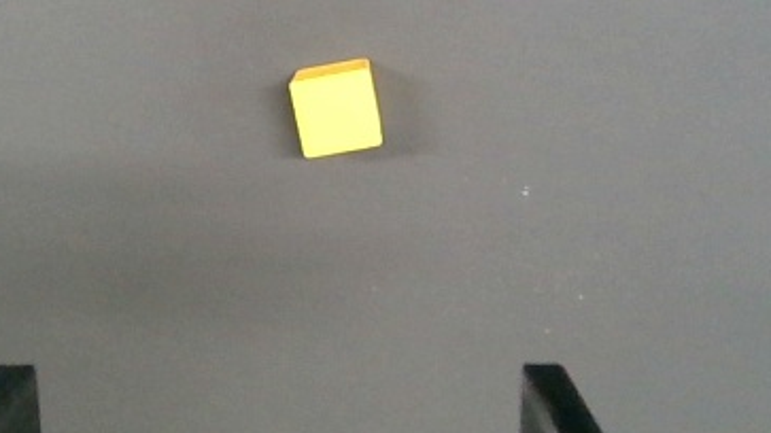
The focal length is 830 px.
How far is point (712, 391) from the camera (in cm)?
58.7
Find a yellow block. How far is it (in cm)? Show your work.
Position in the image: (334, 94)
Opposite edges: (296, 116), (376, 101)
Span in pixels = √((376 - 296)² + (116 - 101)²) = 81 px
Physical span ≈ 5.0 cm
Distance = focal length · physical span / span in pixels = 830 · 5.0 / 81 = 51.2 cm
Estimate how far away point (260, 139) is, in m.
0.57
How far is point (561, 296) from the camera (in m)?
0.58
